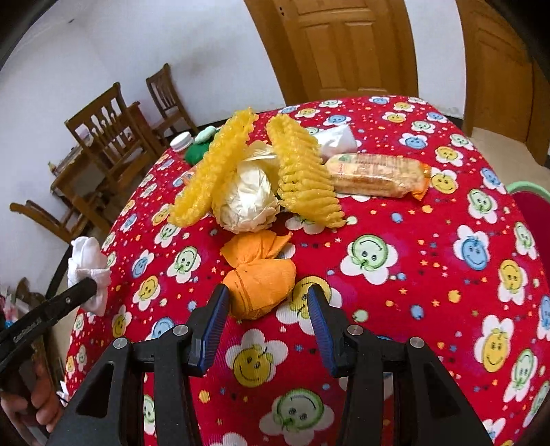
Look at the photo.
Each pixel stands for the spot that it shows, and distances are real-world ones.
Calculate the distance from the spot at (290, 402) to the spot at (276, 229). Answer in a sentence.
A straight line from the spot at (290, 402) to the spot at (276, 229) would be 0.127 meters long.
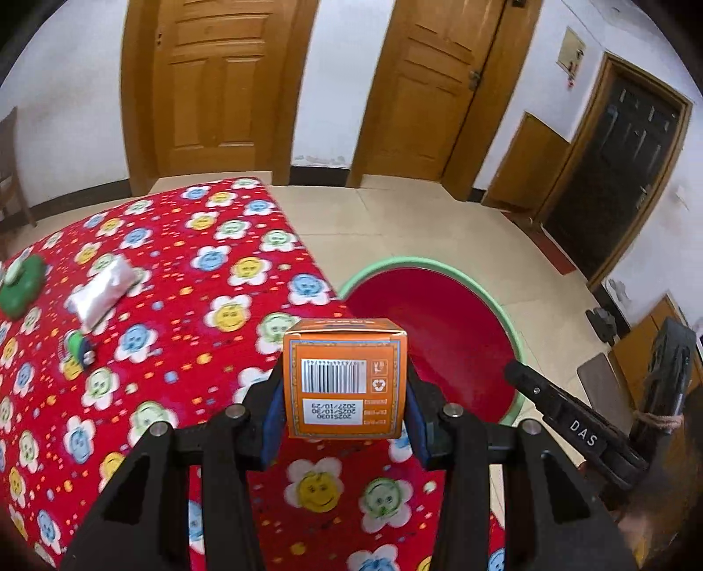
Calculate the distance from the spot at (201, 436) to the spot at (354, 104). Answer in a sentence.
A straight line from the spot at (201, 436) to the spot at (354, 104) would be 1.514 meters long.
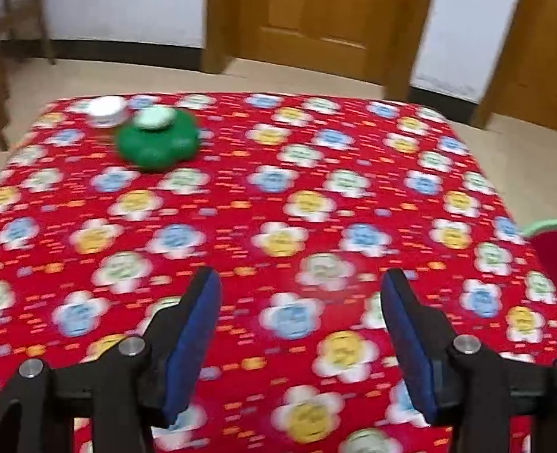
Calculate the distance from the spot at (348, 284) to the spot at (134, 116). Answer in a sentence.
A straight line from the spot at (348, 284) to the spot at (134, 116) would be 0.319 meters long.
